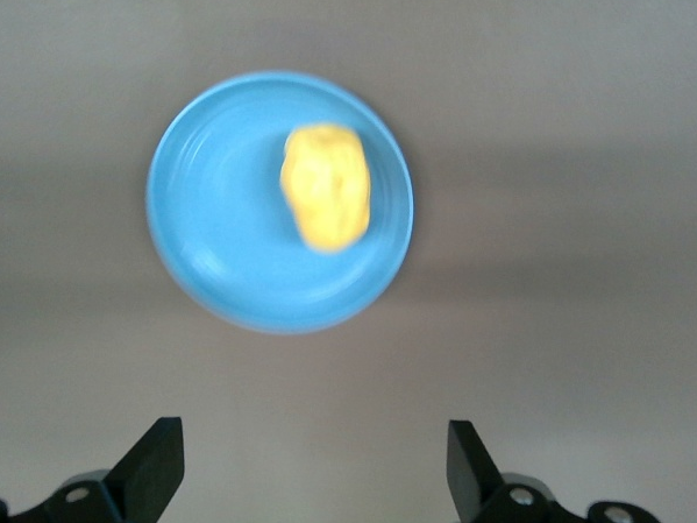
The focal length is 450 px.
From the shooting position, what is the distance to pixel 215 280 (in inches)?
14.71

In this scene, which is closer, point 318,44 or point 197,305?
point 318,44

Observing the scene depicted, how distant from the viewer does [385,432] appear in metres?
0.445

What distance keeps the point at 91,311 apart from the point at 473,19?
1.267 feet

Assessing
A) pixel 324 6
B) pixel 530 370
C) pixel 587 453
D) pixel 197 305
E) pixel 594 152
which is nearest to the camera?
pixel 324 6

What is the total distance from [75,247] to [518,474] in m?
0.479

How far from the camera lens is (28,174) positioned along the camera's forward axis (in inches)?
13.73

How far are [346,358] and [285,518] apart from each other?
21.9cm

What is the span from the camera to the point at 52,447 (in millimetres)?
449

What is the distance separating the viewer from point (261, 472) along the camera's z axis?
46.3 cm

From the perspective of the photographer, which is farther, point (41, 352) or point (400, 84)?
point (41, 352)

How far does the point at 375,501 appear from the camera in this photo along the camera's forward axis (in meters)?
0.479

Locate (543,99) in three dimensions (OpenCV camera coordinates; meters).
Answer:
(0.144, -0.119, 0.331)

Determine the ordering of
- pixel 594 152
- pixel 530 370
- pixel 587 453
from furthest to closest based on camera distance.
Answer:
pixel 587 453
pixel 530 370
pixel 594 152

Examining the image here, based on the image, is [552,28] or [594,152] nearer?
[552,28]

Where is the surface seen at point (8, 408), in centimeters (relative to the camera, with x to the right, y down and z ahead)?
(-32.9, 14.2, 43.1)

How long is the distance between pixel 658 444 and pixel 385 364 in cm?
29.9

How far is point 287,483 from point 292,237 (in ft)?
0.902

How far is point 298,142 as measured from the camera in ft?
0.983

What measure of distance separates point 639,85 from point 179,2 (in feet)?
1.092

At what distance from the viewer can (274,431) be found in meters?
0.443

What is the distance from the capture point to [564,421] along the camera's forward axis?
0.441 metres

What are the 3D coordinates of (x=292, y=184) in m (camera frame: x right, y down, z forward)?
(-0.037, -0.051, 0.301)
